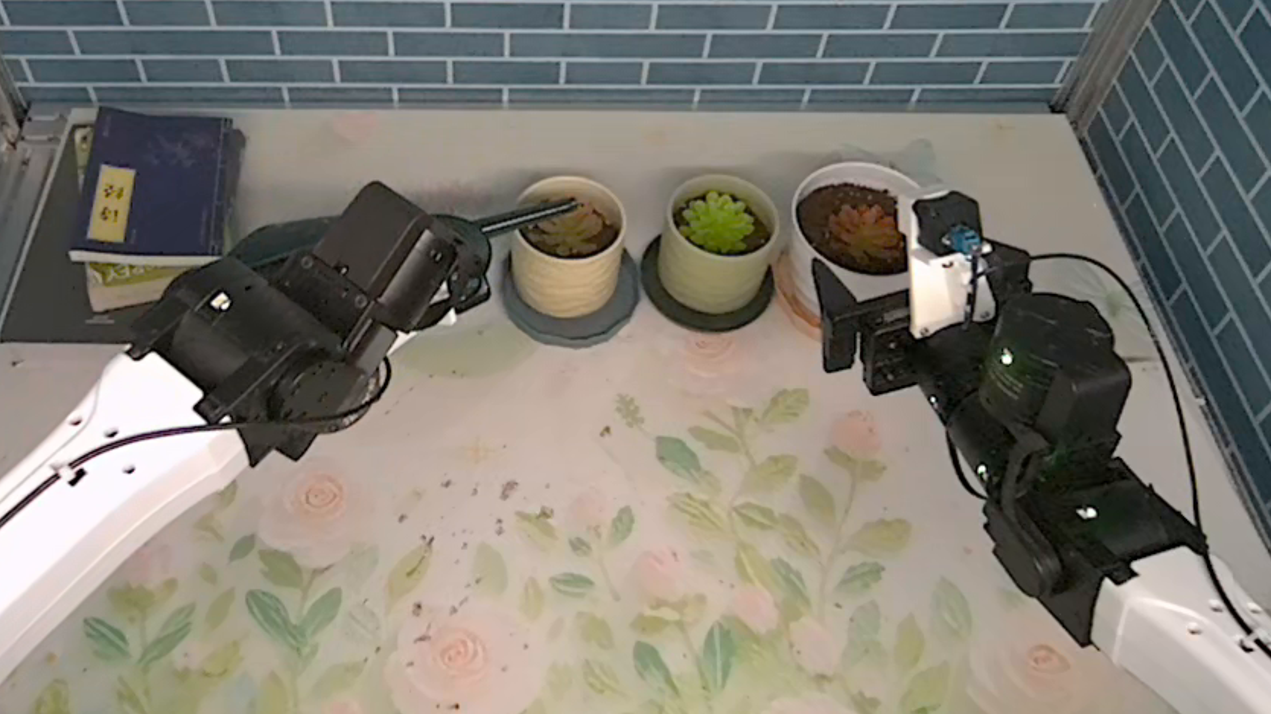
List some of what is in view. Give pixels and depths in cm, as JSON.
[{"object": "dark blue book", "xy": [134, 153], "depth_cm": 108.7}]
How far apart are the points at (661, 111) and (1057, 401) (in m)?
0.714
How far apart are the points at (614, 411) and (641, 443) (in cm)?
3.7
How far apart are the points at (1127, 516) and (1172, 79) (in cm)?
67.6
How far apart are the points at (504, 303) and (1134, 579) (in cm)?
59.8
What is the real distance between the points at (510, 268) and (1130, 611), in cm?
60.1
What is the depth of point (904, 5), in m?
1.166
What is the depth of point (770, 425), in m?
0.994
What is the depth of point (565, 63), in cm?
122.5
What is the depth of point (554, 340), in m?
1.036
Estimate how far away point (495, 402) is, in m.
1.009
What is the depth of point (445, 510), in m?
0.942
